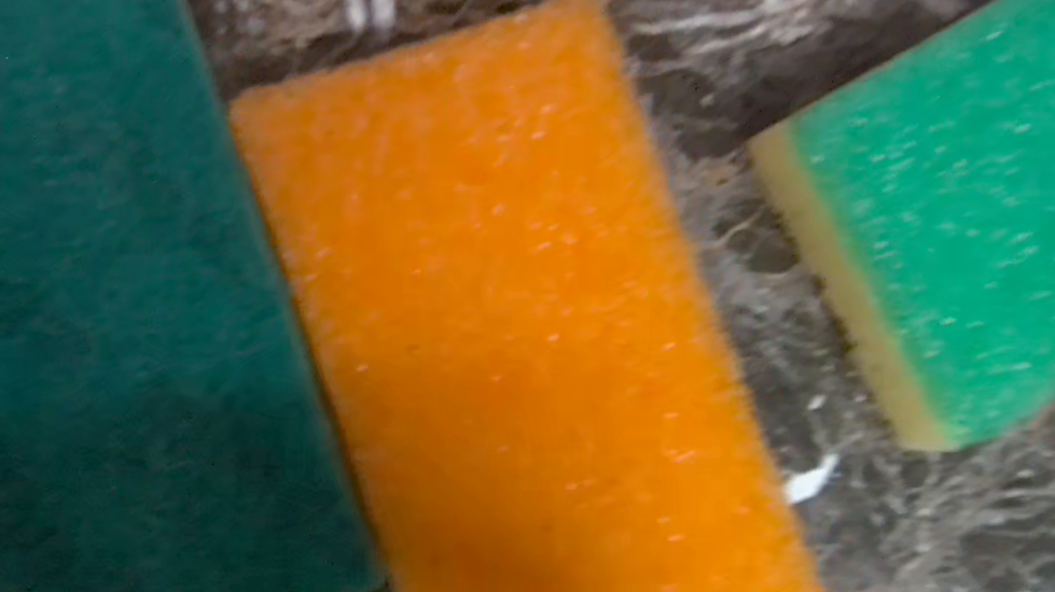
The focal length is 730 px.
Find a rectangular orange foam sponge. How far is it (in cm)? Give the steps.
Location: (599, 561)
Edges: (348, 453), (719, 325)
Size in the image = √((719 − 348)² + (453 − 325)²) = 392 px
Physical size ≈ 6.9 cm
Depth = focal length × physical size / size in the image = 730 × 6.9 / 392 = 12.8 cm
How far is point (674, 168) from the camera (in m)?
0.154
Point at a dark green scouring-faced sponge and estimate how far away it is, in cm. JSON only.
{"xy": [60, 386], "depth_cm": 11.3}
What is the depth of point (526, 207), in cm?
12.8
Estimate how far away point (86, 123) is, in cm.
11.8
